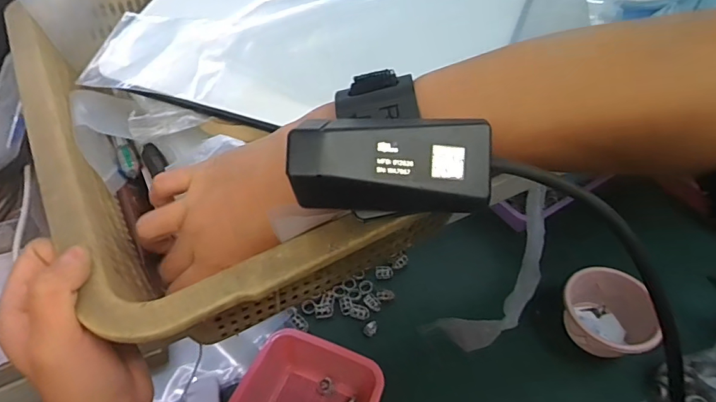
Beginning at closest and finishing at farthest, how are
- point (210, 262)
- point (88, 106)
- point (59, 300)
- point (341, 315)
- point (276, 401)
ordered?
1. point (59, 300)
2. point (210, 262)
3. point (88, 106)
4. point (276, 401)
5. point (341, 315)

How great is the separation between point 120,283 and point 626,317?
2.736ft

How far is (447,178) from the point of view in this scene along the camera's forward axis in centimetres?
15.6

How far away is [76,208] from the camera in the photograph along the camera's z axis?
0.756ft

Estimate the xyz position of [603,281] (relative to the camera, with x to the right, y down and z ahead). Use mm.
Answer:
(424, 140, 801)

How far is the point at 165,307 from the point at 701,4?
0.562 metres

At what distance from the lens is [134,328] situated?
0.631 feet

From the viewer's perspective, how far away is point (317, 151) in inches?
6.07

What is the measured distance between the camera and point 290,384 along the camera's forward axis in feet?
2.406

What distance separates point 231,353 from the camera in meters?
0.759

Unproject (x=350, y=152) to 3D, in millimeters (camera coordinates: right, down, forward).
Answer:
(-3, -16, 155)

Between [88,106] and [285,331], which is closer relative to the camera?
[88,106]

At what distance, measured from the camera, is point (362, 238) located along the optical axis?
0.221m

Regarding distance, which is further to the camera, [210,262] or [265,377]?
[265,377]

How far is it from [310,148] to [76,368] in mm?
139

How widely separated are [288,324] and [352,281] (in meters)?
0.142

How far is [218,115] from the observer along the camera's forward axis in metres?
0.317

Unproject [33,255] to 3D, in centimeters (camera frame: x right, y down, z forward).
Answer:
(-15.3, 2.6, 21.9)

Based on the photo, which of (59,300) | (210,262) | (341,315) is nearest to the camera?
(59,300)

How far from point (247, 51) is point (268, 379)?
0.554m

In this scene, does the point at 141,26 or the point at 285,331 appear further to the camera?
the point at 285,331

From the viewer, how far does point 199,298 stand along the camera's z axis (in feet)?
0.656

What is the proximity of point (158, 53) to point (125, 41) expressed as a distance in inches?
1.43
